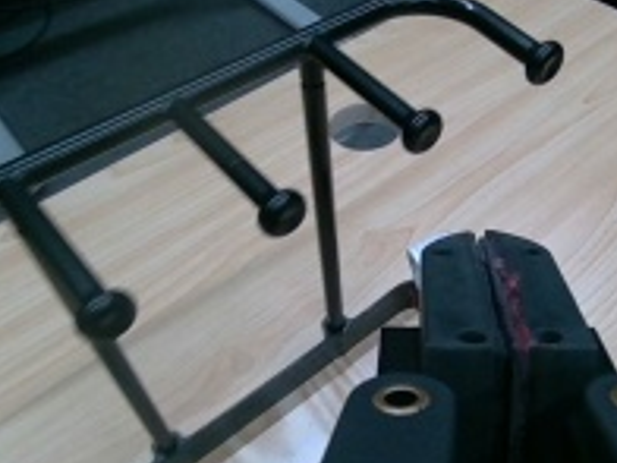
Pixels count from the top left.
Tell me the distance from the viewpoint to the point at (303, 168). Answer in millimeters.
About 445 mm.

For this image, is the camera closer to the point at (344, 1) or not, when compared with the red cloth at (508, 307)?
No.

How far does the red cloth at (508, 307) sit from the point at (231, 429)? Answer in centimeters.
About 24.4 cm.

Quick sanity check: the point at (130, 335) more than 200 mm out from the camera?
Yes.

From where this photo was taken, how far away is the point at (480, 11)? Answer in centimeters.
About 20.2 cm.

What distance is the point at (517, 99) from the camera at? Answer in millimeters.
About 472 mm.

